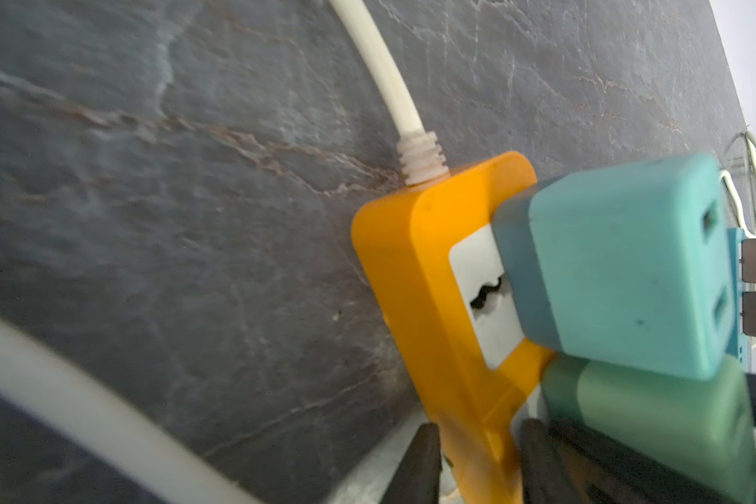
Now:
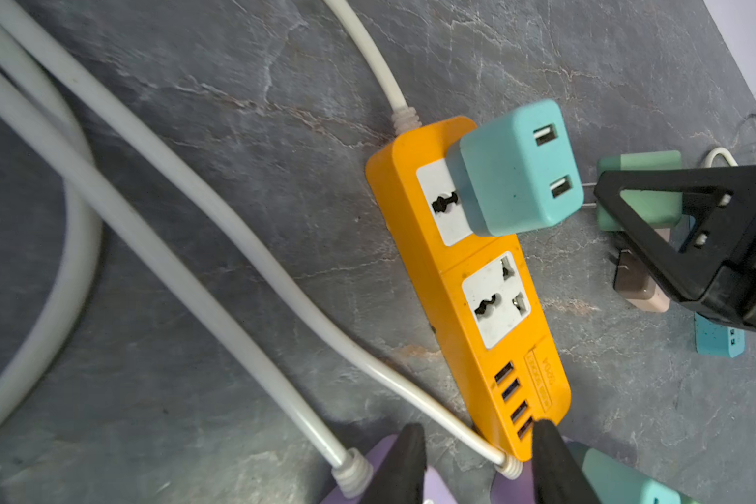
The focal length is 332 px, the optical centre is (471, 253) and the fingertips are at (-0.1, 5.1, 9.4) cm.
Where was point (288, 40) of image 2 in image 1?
out of view
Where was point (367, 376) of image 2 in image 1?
out of view
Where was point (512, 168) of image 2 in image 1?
[651, 281]
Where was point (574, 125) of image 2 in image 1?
[608, 149]
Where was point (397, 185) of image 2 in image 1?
[415, 277]
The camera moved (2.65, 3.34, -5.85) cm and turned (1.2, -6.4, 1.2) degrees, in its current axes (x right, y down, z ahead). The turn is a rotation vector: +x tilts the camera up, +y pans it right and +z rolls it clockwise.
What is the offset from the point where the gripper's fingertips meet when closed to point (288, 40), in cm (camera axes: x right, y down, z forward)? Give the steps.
Same point in image 1: out of view, so can't triangulate
Estimated depth: about 13.9 cm
Right of the camera: about -7.7 cm
Down from the camera: about -8.4 cm
From the fingertips = (right, down, depth) - fingertips = (-7.7, -8.4, 13.9) - (-0.1, 5.1, 9.4) = (-7.6, -13.5, 4.5) cm
Would closing now pinch that exact spot? no
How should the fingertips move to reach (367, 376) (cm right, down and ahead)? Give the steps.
Same point in image 1: out of view, so can't triangulate
Estimated depth: about 15.4 cm
Right of the camera: about -4.8 cm
Down from the camera: about 5.4 cm
From the fingertips = (right, down, depth) - fingertips = (-4.8, 5.4, 15.4) - (-0.1, 5.1, 9.4) = (-4.7, 0.3, 6.0) cm
Would closing now pinch that exact spot? no
